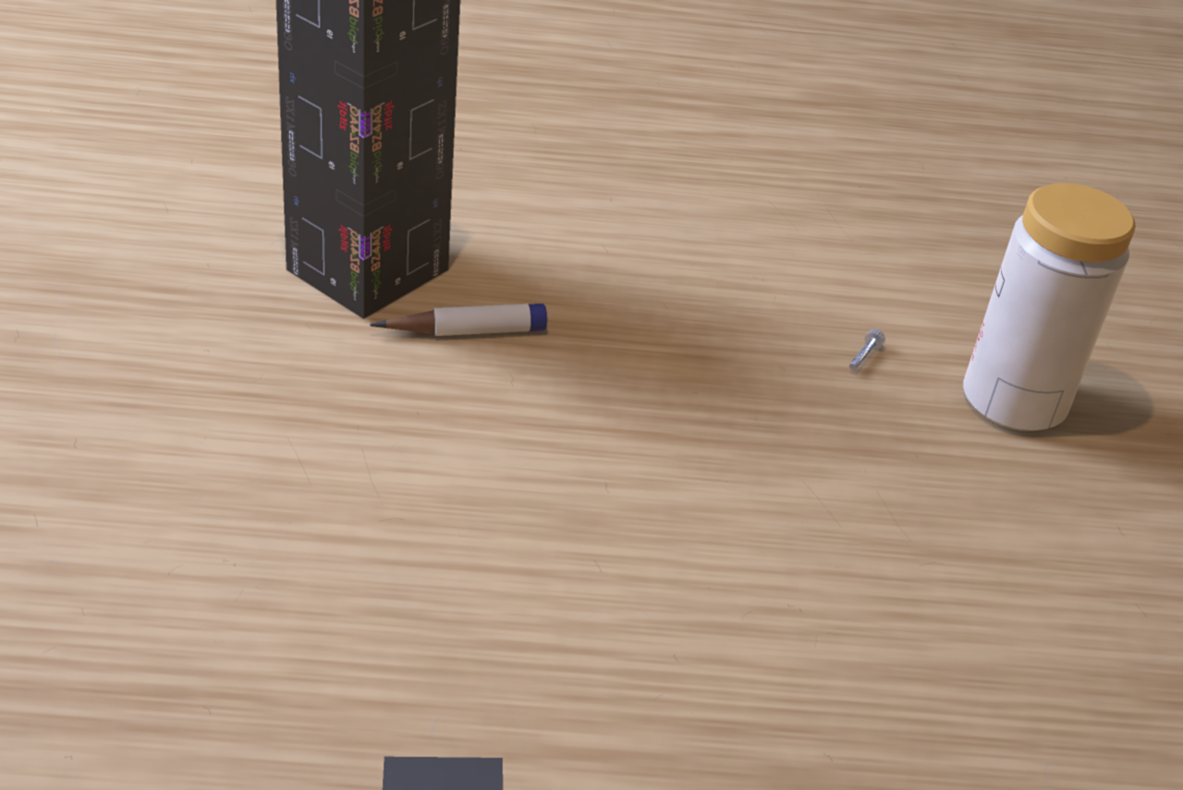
Between the spot at (1115, 30) and the marker at pixel (472, 320), the one that comes first in depth is the marker at pixel (472, 320).
The distance between the lens and the jar at pixel (1048, 305) is eighty-four centimetres.
Between the bolt at pixel (872, 343) and the spot at (269, 9), the object deeper in the scene is the spot at (269, 9).
Between the spot at (275, 177) and the spot at (416, 142), the lens is nearest to the spot at (416, 142).
In camera coordinates, the spot at (930, 610) has a depth of seventy-eight centimetres.
The distance between the camera and the spot at (367, 43) comes out to eighty centimetres.
The distance of the marker at pixel (472, 320) from the spot at (275, 177) is about twenty-one centimetres.
The spot at (332, 423) has a depth from the camera of eighty-five centimetres.
